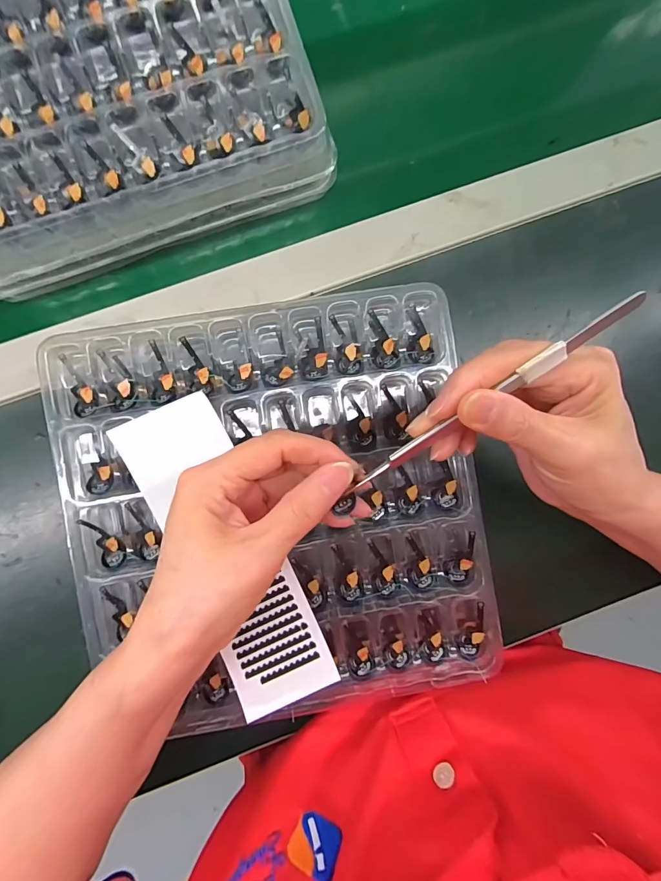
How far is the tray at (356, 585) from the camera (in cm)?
26.6
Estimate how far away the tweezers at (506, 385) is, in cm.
19.0
